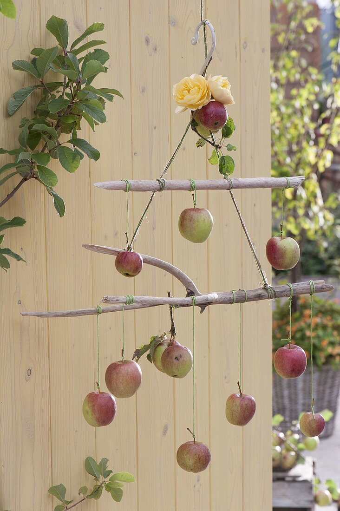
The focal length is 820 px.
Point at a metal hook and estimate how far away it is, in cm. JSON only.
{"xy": [212, 42], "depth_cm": 153.0}
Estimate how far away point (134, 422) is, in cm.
193.4
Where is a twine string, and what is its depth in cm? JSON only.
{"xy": [311, 343], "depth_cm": 165.8}
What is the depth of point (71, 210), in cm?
180.4
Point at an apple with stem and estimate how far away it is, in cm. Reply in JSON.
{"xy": [193, 456], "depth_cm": 148.6}
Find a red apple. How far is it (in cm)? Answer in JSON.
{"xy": [123, 378], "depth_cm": 145.7}
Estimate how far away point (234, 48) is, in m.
2.067
